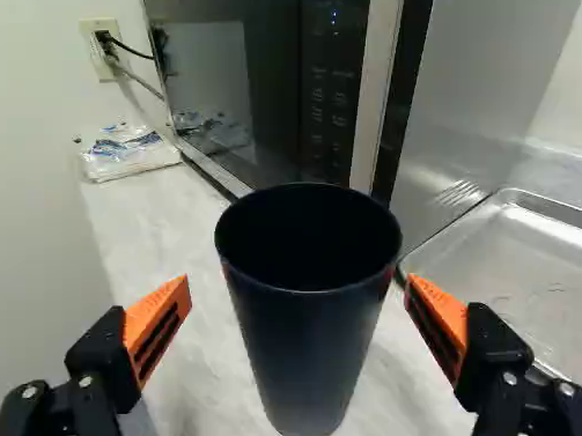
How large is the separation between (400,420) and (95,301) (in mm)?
894

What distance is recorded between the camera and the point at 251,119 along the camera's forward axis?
31.6 centimetres

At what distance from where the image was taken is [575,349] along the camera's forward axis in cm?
25.2

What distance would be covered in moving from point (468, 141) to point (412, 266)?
0.148 metres

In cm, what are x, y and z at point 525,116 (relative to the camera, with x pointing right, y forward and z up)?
(32.1, 36.8, 13.9)

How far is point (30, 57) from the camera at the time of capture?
502 mm

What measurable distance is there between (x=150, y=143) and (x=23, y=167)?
9.74 inches

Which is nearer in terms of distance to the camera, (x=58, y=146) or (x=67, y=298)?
(x=58, y=146)

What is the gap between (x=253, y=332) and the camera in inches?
5.16

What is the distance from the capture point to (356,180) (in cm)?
21.4

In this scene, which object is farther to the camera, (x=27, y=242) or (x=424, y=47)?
(x=27, y=242)

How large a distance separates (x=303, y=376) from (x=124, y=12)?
726 millimetres

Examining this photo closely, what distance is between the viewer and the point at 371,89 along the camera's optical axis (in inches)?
6.94

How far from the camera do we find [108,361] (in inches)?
4.10

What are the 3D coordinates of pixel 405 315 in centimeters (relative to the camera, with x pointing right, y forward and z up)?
(12.1, 28.7, -10.3)

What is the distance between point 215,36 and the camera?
1.028 ft

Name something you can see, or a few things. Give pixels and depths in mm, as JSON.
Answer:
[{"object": "dark cup", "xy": [306, 330], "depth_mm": 115}]

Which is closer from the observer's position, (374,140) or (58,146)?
(374,140)
